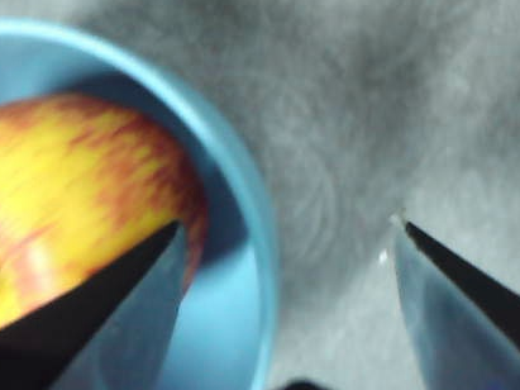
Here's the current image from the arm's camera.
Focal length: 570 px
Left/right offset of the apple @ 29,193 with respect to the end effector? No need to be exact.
Maybe 0.05 metres left.
